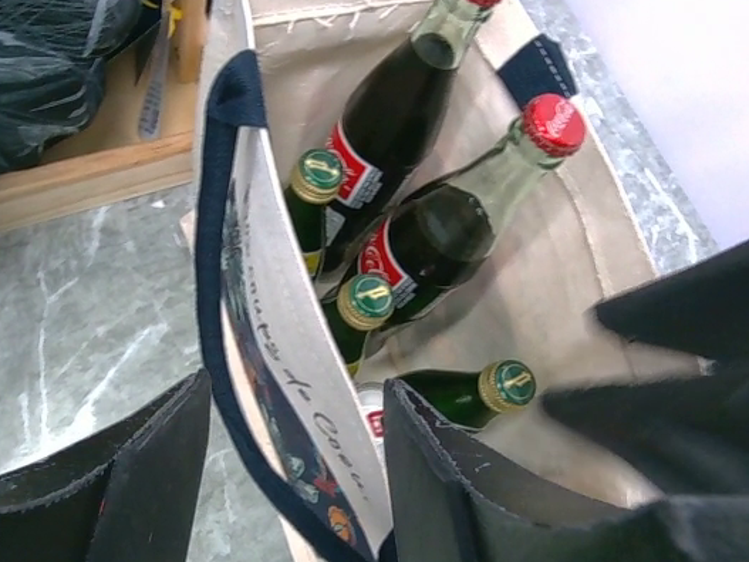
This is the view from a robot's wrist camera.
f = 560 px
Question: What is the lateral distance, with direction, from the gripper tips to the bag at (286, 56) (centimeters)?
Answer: left 1.4 centimeters

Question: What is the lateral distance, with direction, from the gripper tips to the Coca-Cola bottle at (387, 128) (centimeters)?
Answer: right 4.3 centimeters

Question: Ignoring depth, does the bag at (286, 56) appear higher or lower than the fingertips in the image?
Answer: higher

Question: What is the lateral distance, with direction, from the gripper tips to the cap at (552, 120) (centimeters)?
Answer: right 10.0 centimeters

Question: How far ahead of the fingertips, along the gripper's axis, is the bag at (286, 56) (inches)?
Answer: 8.6 inches

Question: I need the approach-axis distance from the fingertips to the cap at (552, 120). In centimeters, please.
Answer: 12.7 centimeters

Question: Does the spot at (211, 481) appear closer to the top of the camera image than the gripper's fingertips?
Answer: no

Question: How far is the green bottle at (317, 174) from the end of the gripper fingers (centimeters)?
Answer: 18.1 centimeters

